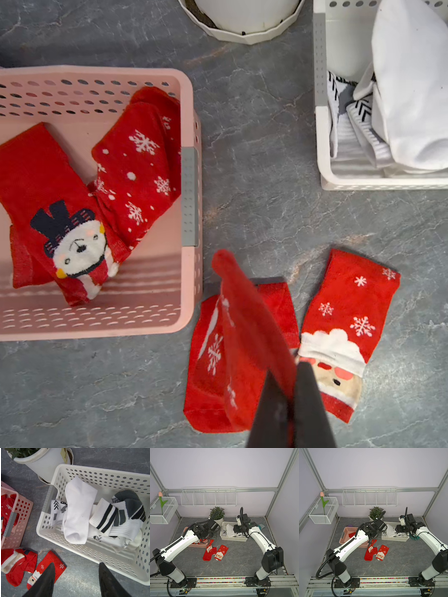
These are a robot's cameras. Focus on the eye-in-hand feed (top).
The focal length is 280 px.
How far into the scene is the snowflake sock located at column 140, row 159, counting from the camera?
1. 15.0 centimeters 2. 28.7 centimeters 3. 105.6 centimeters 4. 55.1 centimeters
2
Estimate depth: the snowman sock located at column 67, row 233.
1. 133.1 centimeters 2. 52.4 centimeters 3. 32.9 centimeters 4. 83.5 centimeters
3
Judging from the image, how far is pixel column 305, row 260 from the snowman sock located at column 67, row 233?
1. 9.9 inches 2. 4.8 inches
1
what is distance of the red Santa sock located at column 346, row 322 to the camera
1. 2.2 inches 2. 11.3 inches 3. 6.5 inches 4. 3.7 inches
2
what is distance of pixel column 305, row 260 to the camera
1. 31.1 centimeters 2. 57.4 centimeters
1
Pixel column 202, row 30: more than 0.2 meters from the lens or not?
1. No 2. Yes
2
